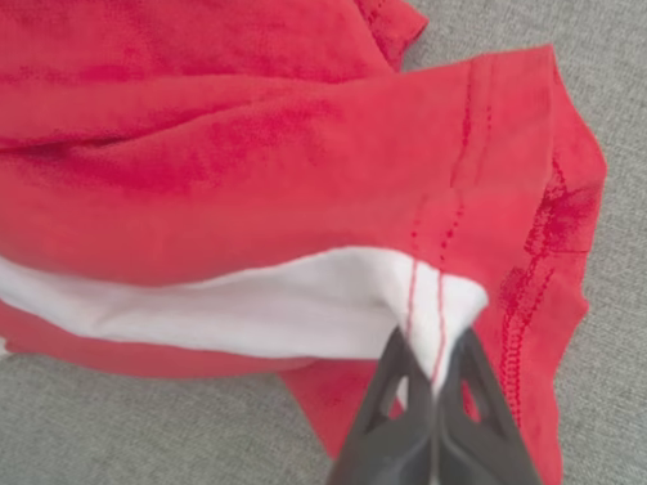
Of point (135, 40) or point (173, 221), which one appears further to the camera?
point (135, 40)

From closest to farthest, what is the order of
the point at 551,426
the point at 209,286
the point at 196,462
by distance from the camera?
the point at 209,286
the point at 551,426
the point at 196,462

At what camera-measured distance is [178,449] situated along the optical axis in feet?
0.568

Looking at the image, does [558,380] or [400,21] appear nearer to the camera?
[558,380]

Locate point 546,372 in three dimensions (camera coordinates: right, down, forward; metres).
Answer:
(0.056, 0.033, 0.153)

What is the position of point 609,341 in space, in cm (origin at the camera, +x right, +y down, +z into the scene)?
(7.5, 2.6, 15.7)

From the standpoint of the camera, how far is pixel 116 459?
0.176 metres

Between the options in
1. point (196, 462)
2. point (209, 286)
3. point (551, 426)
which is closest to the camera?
point (209, 286)

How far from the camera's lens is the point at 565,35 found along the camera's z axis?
0.187 m

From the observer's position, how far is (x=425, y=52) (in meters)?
0.193

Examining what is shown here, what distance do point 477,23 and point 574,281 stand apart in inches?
3.43

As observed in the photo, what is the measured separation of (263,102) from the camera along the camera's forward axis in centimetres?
15.2

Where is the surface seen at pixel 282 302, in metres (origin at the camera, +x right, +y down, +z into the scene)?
(-0.007, 0.012, 0.122)

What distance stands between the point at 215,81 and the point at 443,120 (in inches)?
2.31

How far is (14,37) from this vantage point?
0.188 meters

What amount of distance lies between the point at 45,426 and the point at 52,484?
16mm

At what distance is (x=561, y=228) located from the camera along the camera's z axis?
15.6 cm

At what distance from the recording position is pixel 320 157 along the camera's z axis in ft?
0.472

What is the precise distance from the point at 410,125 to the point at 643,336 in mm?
83

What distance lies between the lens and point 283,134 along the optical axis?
148 millimetres

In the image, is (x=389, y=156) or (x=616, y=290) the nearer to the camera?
(x=389, y=156)

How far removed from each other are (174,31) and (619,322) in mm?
139
